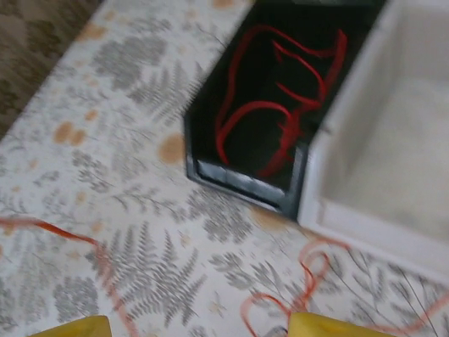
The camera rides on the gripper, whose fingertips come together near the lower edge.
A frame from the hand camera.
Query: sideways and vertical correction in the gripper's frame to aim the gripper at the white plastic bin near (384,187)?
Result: right 15.3 centimetres, then down 2.9 centimetres
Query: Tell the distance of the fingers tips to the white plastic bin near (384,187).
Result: 23.5 centimetres
